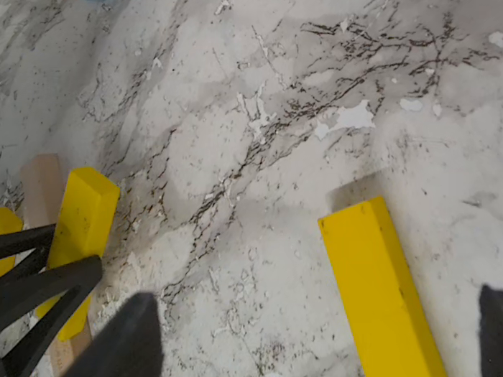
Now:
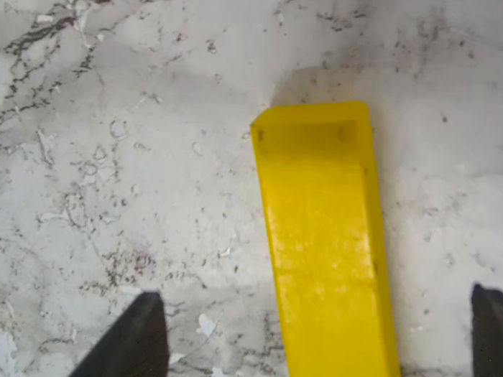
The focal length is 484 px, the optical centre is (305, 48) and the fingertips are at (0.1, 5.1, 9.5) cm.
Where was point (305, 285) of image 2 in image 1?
[368, 324]
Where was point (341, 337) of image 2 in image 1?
[398, 359]
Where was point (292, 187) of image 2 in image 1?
[347, 257]
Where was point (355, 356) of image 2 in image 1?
[406, 368]
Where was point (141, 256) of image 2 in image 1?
[275, 345]
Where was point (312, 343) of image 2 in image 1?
[379, 366]
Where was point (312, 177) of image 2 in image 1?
[357, 247]
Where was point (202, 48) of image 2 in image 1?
[290, 188]
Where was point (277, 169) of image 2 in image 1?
[334, 244]
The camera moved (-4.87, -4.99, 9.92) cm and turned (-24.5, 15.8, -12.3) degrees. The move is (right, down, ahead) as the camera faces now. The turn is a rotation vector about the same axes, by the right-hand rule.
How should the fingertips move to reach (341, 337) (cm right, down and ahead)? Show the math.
Same point in image 1: (398, 359)
Lens distortion: small
Corrected for the turn = (398, 359) rotated by (24.5, -15.8, 12.3) degrees = (221, 116)
Shift in y = 116 - 337 = -221 px
Pixels from centre = 116 - 48 = 68 px
Depth = (focal length × move down - pixels from centre × move ahead) / shift = (484 × (-4.99) - 68 × 9.92) / (-221) = (-2415.16 - 674.56) / (-221) = -3089.72 / (-221) = 14.0 cm
Right of the camera ≈ 1.0 cm
Down from the camera ≈ 7.8 cm
Offset = (right, down, depth) - fingertips = (1.0, 7.8, 14.0) - (0.1, 5.1, 9.5) = (0.9, 2.7, 4.5) cm
Between the fingers? no
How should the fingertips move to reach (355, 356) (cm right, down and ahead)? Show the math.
Same point in image 1: (406, 368)
Lens distortion: small
Corrected for the turn = (406, 368) rotated by (24.5, -15.8, 12.3) degrees = (226, 123)
Shift in y = 123 - 356 = -233 px
Pixels from centre = 123 - 48 = 75 px
Depth = (focal length × move down - pixels from centre × move ahead) / shift = (484 × (-4.99) - 75 × 9.92) / (-233) = (-2415.16 - 744) / (-233) = -3159.16 / (-233) = 13.6 cm
Right of the camera ≈ 1.4 cm
Down from the camera ≈ 8.1 cm
Offset = (right, down, depth) - fingertips = (1.4, 8.1, 13.6) - (0.1, 5.1, 9.5) = (1.3, 3.0, 4.1) cm
Between the fingers? no
